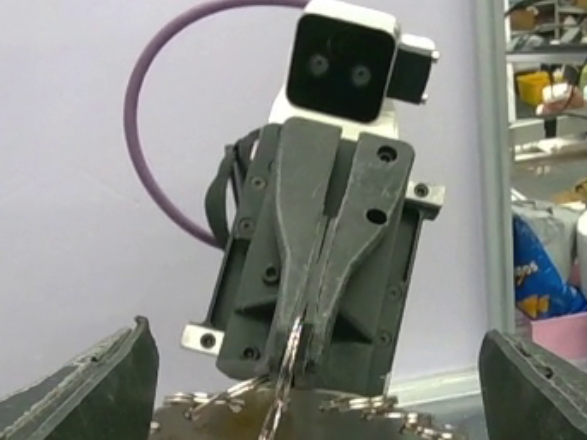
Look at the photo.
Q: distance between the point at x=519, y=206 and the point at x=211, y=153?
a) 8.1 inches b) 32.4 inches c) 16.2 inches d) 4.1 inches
c
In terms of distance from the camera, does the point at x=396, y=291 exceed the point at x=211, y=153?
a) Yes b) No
b
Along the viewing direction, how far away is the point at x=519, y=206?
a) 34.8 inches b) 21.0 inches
a
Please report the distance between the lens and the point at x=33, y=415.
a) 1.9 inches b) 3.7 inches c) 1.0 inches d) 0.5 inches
b
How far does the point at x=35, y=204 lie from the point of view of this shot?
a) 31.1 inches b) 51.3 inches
a
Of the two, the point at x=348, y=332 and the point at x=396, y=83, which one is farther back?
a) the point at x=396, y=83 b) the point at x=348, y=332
a
